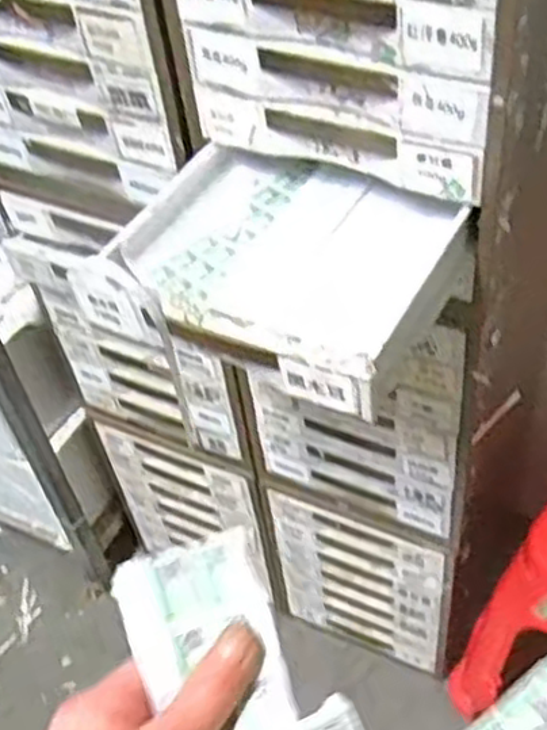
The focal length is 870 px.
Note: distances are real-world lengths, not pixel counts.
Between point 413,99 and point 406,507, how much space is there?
539mm

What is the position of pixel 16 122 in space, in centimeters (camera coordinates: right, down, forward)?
(-26.1, -24.6, 95.2)

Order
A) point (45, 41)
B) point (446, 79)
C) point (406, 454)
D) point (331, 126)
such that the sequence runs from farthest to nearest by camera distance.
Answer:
point (406, 454), point (45, 41), point (331, 126), point (446, 79)

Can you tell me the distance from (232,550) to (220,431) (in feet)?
2.654

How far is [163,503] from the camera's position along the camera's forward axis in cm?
136.5

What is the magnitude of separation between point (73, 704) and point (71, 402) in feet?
3.407

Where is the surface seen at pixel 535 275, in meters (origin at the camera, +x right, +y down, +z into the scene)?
(0.337, -0.114, 1.109)

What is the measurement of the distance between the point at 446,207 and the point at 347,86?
12.6 centimetres

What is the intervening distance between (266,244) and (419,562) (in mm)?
541

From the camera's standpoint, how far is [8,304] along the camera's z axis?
1249mm

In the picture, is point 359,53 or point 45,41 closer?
point 359,53

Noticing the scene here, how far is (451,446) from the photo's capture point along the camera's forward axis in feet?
3.051

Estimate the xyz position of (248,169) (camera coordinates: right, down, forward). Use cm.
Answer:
(-2.2, -18.1, 84.4)

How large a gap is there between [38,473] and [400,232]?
2.527 ft

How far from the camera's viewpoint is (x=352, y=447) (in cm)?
103.1

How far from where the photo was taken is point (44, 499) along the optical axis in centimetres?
135.5

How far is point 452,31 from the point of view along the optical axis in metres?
0.627

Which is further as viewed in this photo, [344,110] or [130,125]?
[130,125]

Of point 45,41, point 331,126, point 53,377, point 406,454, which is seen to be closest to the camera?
point 331,126

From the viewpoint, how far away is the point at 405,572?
1.149 m

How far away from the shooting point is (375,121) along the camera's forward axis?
71.5 cm

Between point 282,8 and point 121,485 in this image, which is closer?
point 282,8

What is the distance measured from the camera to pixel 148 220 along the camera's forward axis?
0.766m
